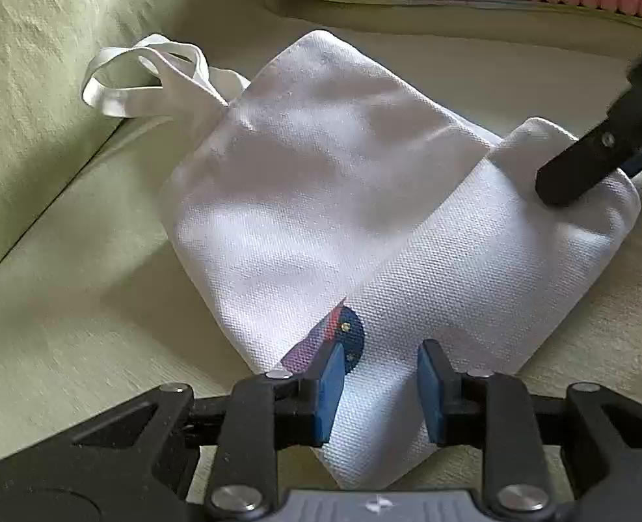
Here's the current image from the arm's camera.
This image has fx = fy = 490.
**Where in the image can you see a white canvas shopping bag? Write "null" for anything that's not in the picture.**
<317, 181>

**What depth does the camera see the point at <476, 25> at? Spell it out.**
Thirty-eight centimetres

